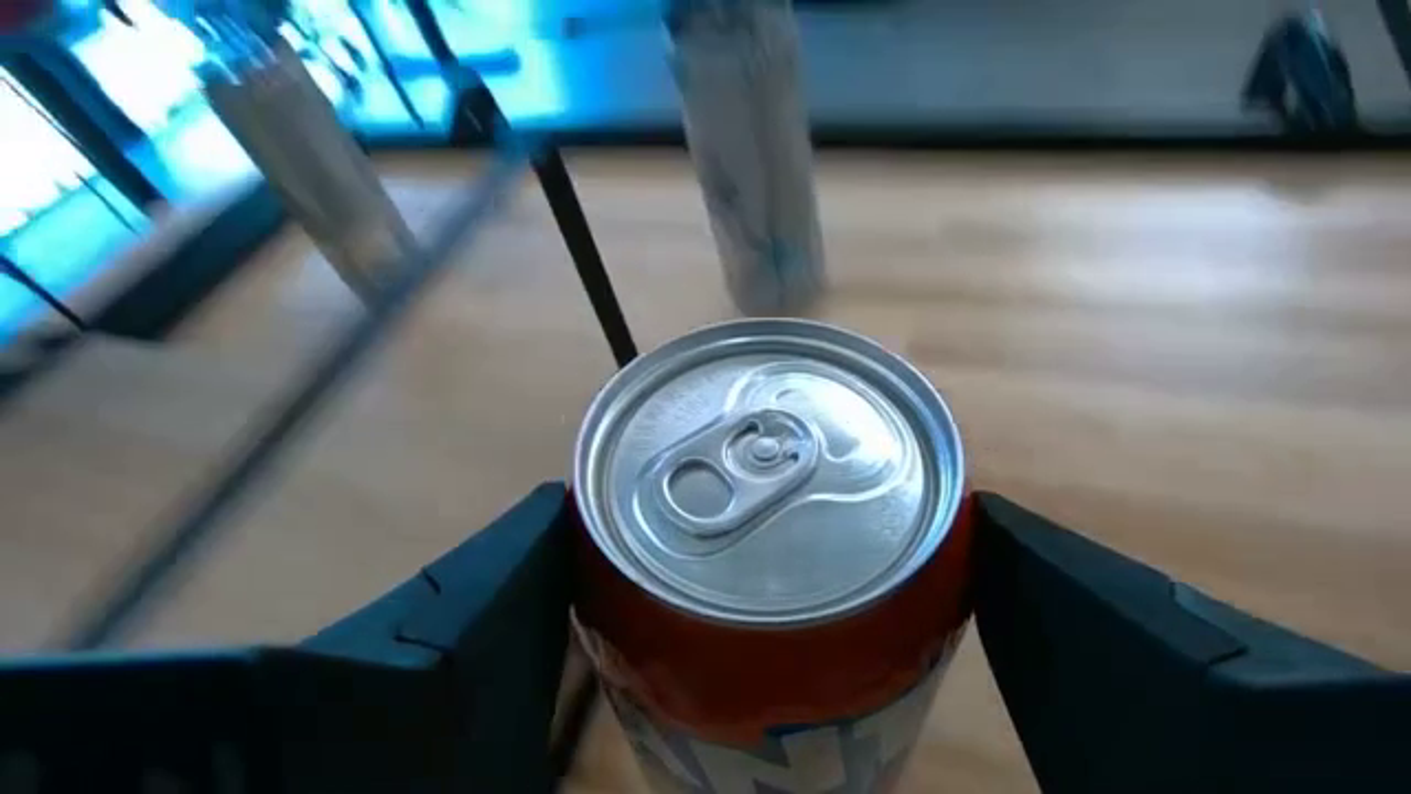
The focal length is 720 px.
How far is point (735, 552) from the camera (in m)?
0.093
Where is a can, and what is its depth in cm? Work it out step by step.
Location: (770, 519)
Edge pixels: (576, 556), (968, 556)
Size in the image = 968 - 576 = 392 px
Physical size ≈ 5.2 cm
Distance = focal length · physical size / size in the image = 720 · 5.2 / 392 = 9.6 cm
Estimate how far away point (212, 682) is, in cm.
3.6
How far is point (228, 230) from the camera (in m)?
0.599
